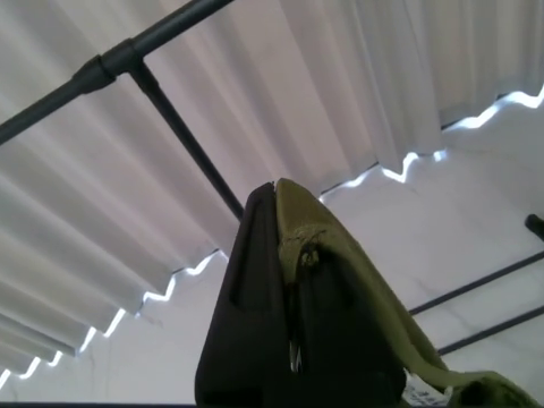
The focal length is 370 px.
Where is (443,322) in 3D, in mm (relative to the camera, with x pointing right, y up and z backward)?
(531, -369, -1171)

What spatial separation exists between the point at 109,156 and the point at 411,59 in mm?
1109

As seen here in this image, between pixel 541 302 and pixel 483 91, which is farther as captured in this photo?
pixel 483 91

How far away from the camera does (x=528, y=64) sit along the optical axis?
1494mm

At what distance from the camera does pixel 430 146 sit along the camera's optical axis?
157.2 centimetres

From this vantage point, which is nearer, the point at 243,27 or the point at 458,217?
the point at 243,27

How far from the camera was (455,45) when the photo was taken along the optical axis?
1.351m

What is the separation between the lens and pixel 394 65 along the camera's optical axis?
1317mm

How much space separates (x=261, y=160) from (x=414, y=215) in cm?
62.8

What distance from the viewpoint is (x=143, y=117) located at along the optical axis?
47.18 inches

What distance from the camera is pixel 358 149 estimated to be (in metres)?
1.559

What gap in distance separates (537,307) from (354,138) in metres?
0.820

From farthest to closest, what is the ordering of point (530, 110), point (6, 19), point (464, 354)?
point (530, 110) > point (464, 354) > point (6, 19)

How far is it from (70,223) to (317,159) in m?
1.009

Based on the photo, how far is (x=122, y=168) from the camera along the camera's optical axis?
130.0cm

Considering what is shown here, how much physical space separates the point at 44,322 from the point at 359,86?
1.659 metres

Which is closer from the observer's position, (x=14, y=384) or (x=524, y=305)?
(x=524, y=305)

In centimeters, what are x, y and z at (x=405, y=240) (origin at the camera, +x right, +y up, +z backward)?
(49.4, -13.8, -140.2)

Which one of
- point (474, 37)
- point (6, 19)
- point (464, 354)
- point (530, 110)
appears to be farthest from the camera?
point (530, 110)

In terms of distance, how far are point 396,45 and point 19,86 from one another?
119.8 cm

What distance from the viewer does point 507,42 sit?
143.0 centimetres

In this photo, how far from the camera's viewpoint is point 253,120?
4.302ft

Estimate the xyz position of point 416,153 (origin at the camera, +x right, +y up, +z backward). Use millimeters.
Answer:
(616, 215, -1613)
